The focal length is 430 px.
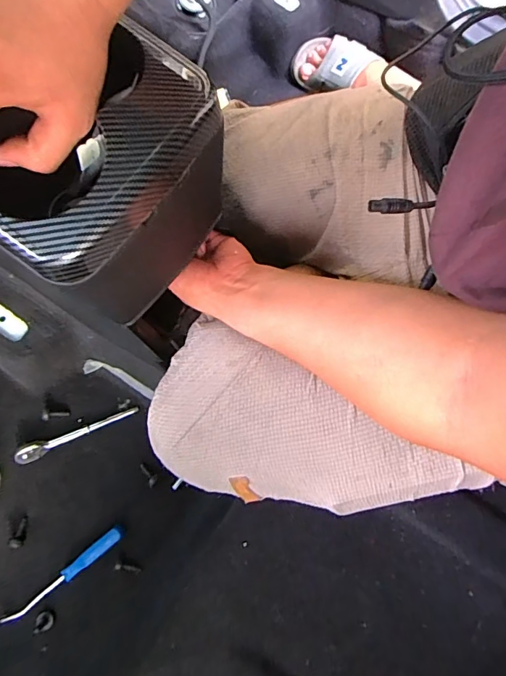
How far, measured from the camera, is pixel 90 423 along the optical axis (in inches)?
27.79

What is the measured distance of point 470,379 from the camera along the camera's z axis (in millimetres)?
273

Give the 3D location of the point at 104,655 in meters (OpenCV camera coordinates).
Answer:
(-0.201, 0.429, 0.618)

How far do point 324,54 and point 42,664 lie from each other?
1.091 m

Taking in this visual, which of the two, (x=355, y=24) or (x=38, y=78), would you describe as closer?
(x=38, y=78)

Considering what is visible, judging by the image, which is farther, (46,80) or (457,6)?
(457,6)

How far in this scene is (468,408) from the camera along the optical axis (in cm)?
26.9

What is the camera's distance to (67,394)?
2.340 ft

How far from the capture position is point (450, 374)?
11.30 inches

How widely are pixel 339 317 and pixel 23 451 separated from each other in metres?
0.569

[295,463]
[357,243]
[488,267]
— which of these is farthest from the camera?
[357,243]

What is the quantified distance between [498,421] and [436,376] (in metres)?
0.052

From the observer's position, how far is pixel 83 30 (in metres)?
0.241

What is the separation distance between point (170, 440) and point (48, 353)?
32.3 centimetres

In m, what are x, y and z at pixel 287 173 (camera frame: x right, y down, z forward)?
(0.039, -0.186, 0.481)

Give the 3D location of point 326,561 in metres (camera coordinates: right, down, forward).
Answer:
(0.081, 0.244, 0.492)

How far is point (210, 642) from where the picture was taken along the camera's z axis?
0.477 m

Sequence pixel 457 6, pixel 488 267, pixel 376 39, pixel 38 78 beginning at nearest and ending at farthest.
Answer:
pixel 38 78 < pixel 488 267 < pixel 457 6 < pixel 376 39

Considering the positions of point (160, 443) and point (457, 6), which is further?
point (457, 6)

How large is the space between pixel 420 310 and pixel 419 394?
2.55 inches

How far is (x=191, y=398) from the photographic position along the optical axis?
16.82 inches

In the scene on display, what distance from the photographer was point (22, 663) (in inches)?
25.11

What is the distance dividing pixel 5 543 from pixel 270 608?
16.83 inches
